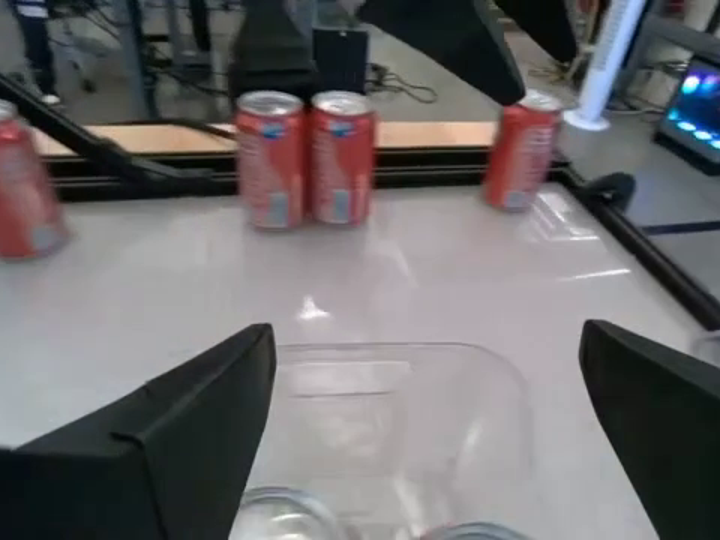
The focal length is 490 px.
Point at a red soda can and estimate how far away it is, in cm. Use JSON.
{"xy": [272, 129], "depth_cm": 41.9}
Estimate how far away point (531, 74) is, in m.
3.36
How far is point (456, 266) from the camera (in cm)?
48.2
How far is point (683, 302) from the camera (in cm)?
46.3
